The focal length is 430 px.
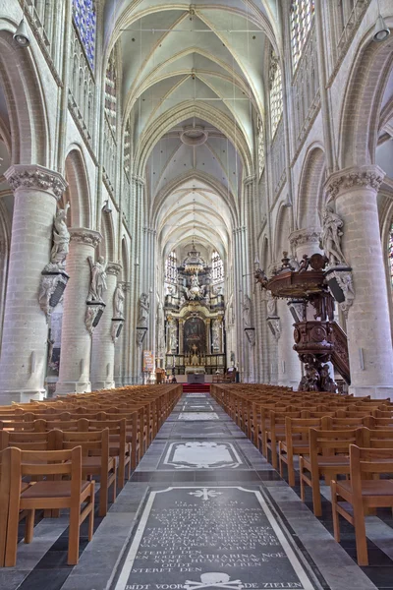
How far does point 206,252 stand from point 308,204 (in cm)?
4292

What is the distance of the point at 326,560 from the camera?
2988 mm

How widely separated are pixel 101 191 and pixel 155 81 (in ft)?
35.3

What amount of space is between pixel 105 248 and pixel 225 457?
15011mm

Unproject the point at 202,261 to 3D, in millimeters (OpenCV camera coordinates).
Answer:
(836, -4437, 56906)

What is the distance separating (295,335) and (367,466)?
9.81m

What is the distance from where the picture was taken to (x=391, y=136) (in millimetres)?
16469

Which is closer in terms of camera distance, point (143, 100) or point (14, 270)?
point (14, 270)

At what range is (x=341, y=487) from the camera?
3338mm

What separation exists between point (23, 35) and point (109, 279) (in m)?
12.3

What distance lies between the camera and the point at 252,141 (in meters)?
27.4

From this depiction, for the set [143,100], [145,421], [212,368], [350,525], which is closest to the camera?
[350,525]

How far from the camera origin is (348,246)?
421 inches

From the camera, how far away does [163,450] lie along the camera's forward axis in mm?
7160

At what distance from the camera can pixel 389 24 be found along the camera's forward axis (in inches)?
348

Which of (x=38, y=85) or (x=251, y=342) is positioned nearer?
(x=38, y=85)

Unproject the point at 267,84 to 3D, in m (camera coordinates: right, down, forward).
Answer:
(3.67, -10.86, 22.41)

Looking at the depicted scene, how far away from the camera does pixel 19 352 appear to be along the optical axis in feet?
31.7

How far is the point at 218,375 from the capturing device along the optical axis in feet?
133

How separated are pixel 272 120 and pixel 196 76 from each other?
7.13 metres

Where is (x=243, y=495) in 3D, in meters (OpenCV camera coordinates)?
(0.49, 2.09, 4.55)

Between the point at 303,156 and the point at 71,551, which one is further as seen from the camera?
the point at 303,156

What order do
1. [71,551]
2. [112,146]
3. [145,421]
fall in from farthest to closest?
[112,146], [145,421], [71,551]
